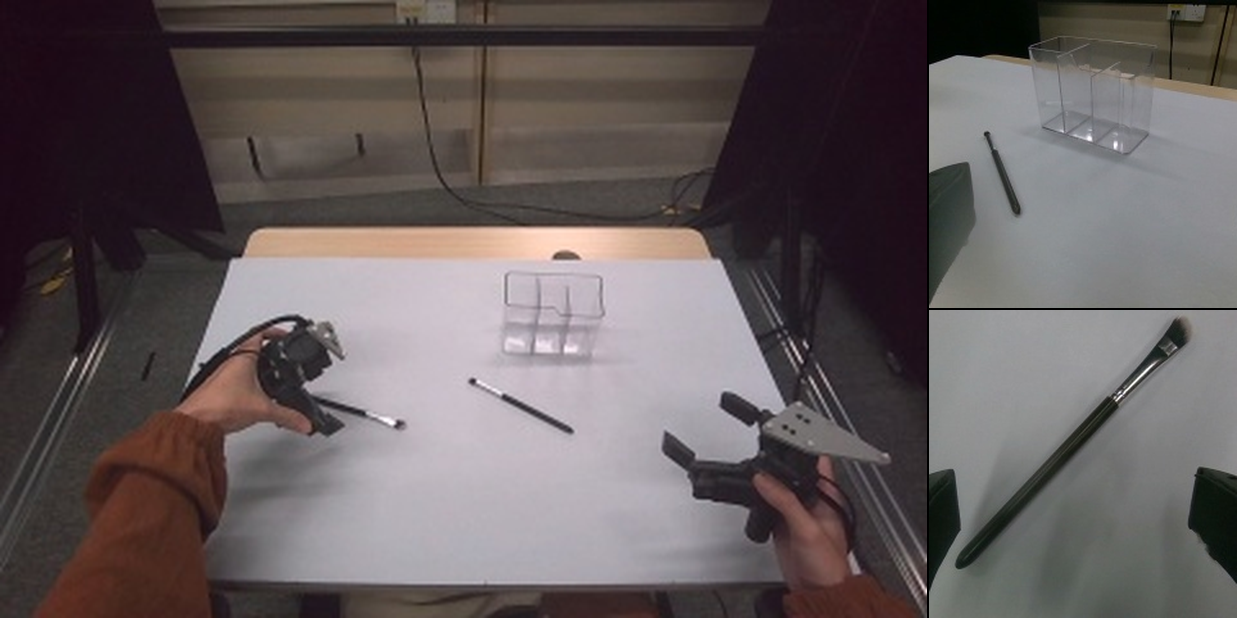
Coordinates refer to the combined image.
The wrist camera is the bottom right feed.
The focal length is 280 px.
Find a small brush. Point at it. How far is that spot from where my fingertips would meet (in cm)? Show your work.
Where the fingertips would meet: at (1070, 483), depth ~ 11.4 cm
Small brush: at (1070, 441), depth ~ 13.0 cm
Forward = object depth - fingertip depth = 13.0 - 11.4 = 1.6 cm
Right of the fingertips ~ 0.1 cm
Down from the fingertips ~ -1.8 cm
Distance = sqrt(forward**2 + right**2 + down**2) = sqrt(1.6**2 + 0.1**2 + (-1.8)**2) = 2.4 cm
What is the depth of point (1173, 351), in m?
0.132
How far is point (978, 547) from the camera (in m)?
0.127
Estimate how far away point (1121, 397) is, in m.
0.132
